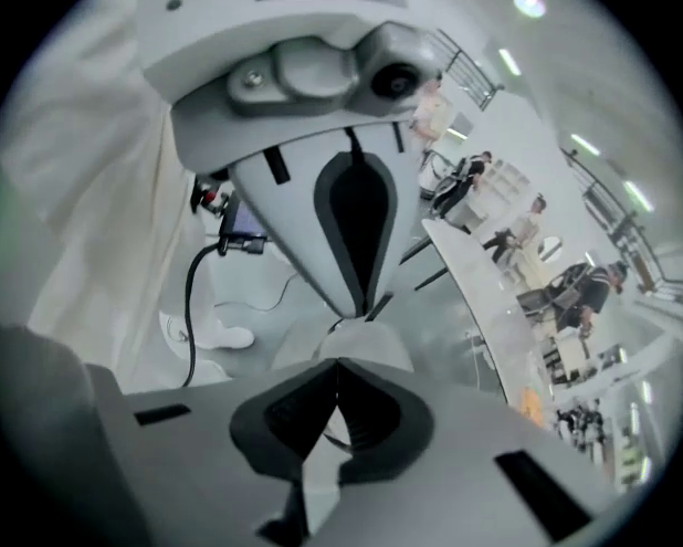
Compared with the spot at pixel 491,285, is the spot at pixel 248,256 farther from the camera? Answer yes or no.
Yes.
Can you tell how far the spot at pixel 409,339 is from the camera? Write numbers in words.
Fifty inches.
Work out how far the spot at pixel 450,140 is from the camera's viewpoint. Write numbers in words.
One hundred eighty-four inches.
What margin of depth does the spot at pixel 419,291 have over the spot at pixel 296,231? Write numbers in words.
Sixty-one inches.
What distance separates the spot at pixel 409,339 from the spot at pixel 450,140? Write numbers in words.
Two hundred ninety-five inches.
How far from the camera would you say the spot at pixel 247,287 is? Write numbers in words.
Forty inches.
